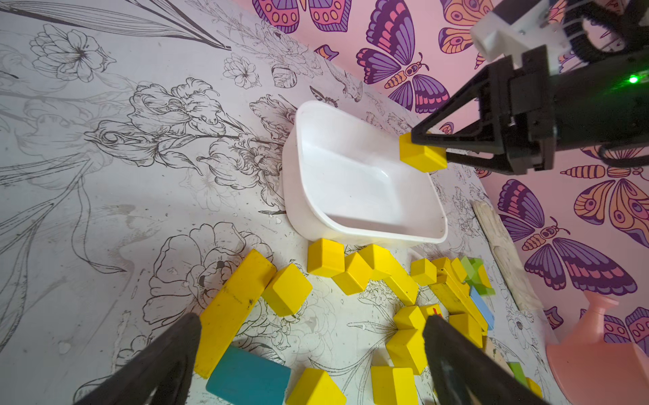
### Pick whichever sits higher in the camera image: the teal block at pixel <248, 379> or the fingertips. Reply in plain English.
The fingertips are higher in the camera image.

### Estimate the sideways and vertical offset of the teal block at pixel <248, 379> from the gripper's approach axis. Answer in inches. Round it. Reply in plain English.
The sideways and vertical offset from the gripper's axis to the teal block at pixel <248, 379> is 2 inches left and 4 inches down.

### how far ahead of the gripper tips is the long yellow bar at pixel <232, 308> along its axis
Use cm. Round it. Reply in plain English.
Along where the gripper points, the separation between its tips and the long yellow bar at pixel <232, 308> is 6 centimetres.

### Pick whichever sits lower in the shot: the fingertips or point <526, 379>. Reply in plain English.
Point <526, 379> is lower in the shot.

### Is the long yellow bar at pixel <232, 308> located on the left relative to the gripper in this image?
Yes

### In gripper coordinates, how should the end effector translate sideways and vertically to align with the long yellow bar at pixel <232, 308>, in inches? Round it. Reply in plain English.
Aligning the claw with the long yellow bar at pixel <232, 308> in gripper coordinates takes 3 inches left and 3 inches down.

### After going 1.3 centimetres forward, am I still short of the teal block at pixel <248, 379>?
Yes

